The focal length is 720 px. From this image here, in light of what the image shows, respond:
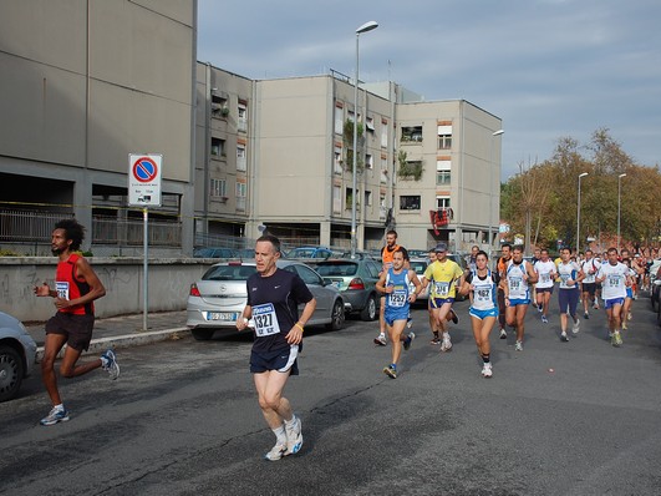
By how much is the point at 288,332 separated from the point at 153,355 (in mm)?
6795

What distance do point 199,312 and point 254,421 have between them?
6.53m

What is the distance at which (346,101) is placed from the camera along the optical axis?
52436 mm

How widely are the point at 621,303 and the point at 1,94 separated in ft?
58.2

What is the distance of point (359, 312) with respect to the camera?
18.3 meters

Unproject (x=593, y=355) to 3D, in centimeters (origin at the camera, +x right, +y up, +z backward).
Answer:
(470, -193, -1294)

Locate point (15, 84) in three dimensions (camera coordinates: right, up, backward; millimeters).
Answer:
(-9352, 4861, -21492)

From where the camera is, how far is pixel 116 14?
24.5 metres

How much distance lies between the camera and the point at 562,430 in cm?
707

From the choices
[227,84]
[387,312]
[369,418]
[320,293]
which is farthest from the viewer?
[227,84]

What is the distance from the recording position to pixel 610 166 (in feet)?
219

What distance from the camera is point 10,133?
21524 mm

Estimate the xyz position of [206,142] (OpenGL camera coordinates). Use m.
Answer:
(-8.08, 6.82, -46.94)

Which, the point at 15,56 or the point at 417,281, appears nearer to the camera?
the point at 417,281

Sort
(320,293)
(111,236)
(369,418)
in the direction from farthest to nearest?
(111,236), (320,293), (369,418)

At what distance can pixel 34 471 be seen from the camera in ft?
18.2

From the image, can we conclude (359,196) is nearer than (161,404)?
No

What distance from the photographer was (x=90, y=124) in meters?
23.8

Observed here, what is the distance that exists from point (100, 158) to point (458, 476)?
21.3 meters

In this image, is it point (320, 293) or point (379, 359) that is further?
point (320, 293)

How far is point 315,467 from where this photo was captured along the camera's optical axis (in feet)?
18.6

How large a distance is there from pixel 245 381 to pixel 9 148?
1550 cm

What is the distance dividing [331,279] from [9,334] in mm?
10530
